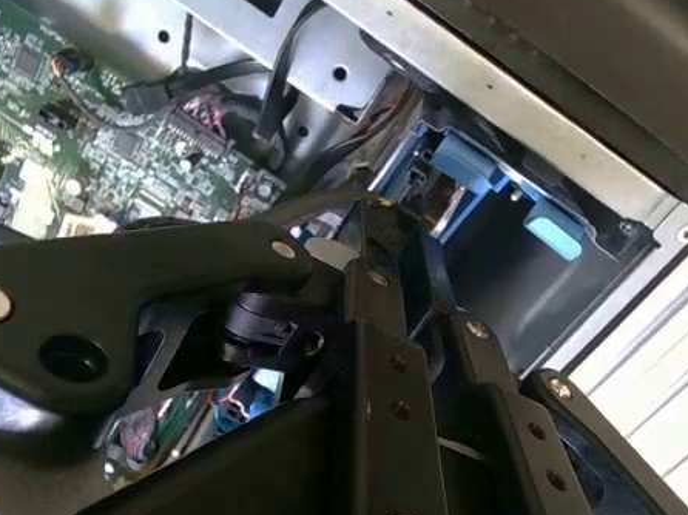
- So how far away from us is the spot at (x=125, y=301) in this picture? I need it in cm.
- 8.1 centimeters
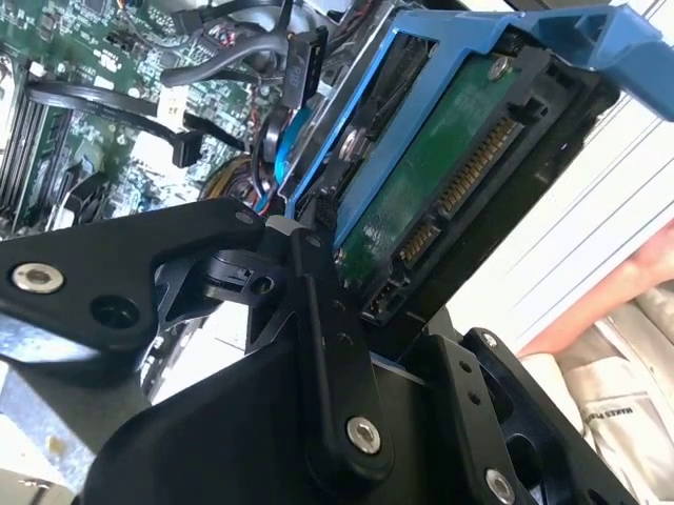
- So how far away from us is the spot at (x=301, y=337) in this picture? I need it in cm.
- 8.2 centimeters
